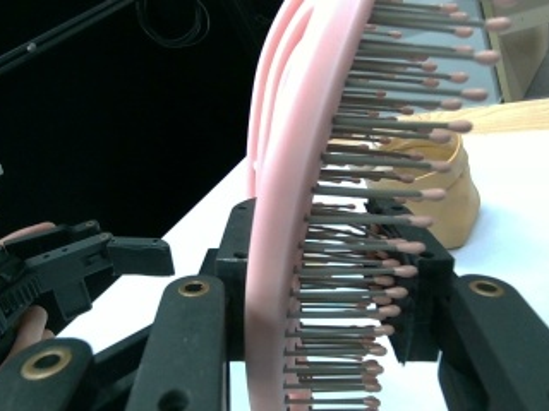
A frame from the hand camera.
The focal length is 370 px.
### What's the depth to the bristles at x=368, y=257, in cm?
8.1 centimeters

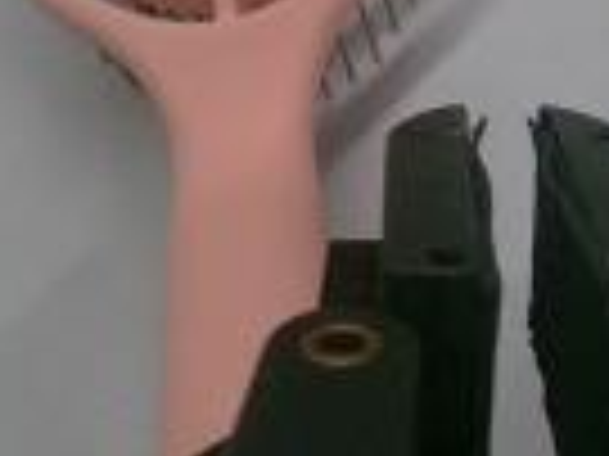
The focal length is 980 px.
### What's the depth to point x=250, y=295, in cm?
11.4 centimeters

